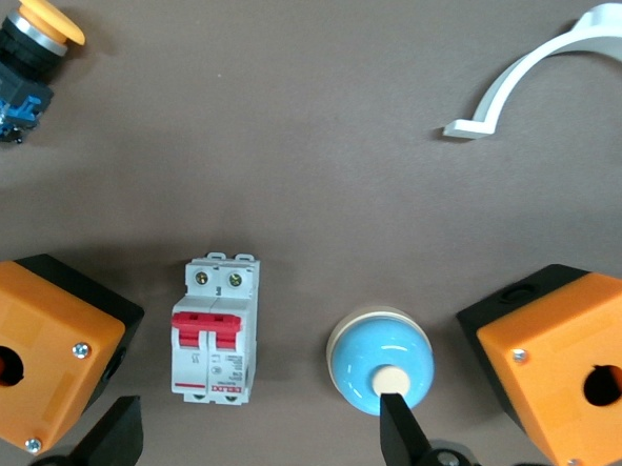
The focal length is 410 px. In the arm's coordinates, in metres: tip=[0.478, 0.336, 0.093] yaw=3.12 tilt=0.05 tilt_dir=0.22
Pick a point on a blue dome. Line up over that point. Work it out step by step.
Blue dome: at (381, 358)
Going straight down, the gripper lands at: (276, 328)
Gap right in the image: about 0.059 m
Gap up in the image: about -0.005 m
Image right, in the arm's axes = (cos(yaw), sin(yaw)) = (cos(3.12), sin(3.12)) = (-1.000, 0.022)
Image up, in the arm's axes = (-sin(yaw), cos(yaw)) = (-0.022, -1.000)
Move = gap right * image right + gap up * image up = 0.059 * (-1.000, 0.022) + (-0.005) * (-0.022, -1.000) = (-0.059, 0.006) m
Goal = tip + move = (0.478, 0.336) + (-0.059, 0.006) = (0.419, 0.342) m
Length of the move = sqrt((-0.059)^2 + 0.006^2) = 0.059 m
Lined up before the move (within 0.02 m)? 0.059 >= 0.02, so no
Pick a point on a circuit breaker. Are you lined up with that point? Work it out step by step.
Circuit breaker: at (215, 342)
Going straight down, the gripper lands at: (276, 328)
Gap right in the image: about -0.024 m
Gap up in the image: about 0.014 m, after correcting for the viewing angle (in raw pixels, the point is below the landing spot)
Image right, in the arm's axes = (cos(yaw), sin(yaw)) = (cos(3.12), sin(3.12)) = (-1.000, 0.022)
Image up, in the arm's axes = (-sin(yaw), cos(yaw)) = (-0.022, -1.000)
Move = gap right * image right + gap up * image up = -0.024 * (-1.000, 0.022) + 0.014 * (-0.022, -1.000) = (0.024, -0.015) m
Goal = tip + move = (0.478, 0.336) + (0.024, -0.015) = (0.502, 0.321) m
Length of the move = sqrt(0.024^2 + (-0.015)^2) = 0.028 m
Lined up (within 0.02 m)? 0.028 >= 0.02, so no
